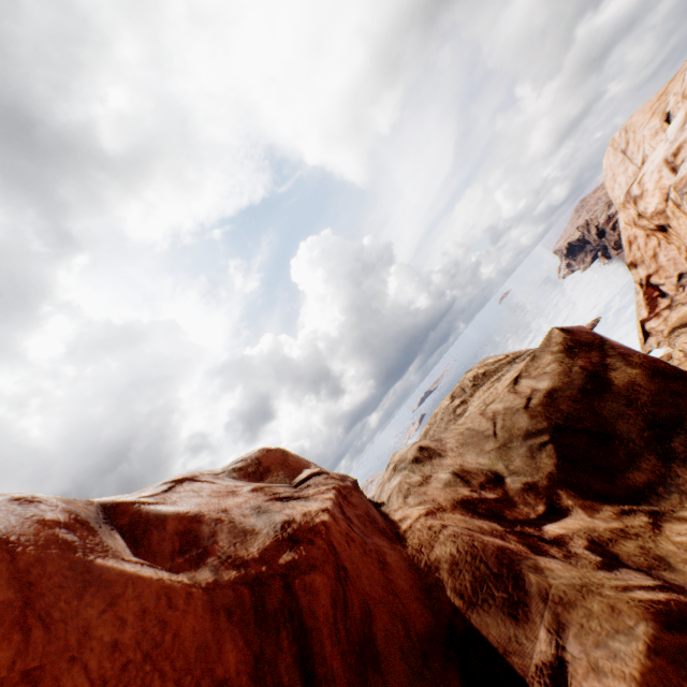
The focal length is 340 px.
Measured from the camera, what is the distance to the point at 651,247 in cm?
5744

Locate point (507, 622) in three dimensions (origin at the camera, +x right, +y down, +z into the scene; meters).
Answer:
(1.83, 3.12, 3.85)

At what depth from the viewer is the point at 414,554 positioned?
509cm

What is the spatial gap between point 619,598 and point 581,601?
0.38 m

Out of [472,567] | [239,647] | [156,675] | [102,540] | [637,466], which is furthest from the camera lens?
[637,466]

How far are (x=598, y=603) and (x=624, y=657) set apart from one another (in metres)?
0.56

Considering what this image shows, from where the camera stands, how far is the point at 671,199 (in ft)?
75.2

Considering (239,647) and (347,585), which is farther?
(347,585)

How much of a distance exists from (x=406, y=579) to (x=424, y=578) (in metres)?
0.29

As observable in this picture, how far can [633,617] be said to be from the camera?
322cm

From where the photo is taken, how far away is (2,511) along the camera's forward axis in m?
3.14

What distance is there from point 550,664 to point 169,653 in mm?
3466

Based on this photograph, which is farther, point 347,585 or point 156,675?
point 347,585

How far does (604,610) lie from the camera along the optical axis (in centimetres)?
338

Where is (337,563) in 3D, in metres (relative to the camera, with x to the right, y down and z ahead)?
(-0.07, 2.62, 4.10)

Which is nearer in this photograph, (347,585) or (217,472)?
(347,585)

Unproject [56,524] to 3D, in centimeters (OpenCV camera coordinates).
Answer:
(-277, 175, 331)

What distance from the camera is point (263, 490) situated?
21.4 feet

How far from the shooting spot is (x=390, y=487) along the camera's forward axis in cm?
934

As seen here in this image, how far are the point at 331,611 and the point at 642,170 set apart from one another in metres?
34.9

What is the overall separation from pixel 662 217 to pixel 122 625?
36.4 metres

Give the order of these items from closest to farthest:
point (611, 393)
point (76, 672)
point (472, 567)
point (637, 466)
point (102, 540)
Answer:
point (76, 672) → point (102, 540) → point (472, 567) → point (637, 466) → point (611, 393)

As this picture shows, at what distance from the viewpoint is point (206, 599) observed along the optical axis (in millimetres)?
3275
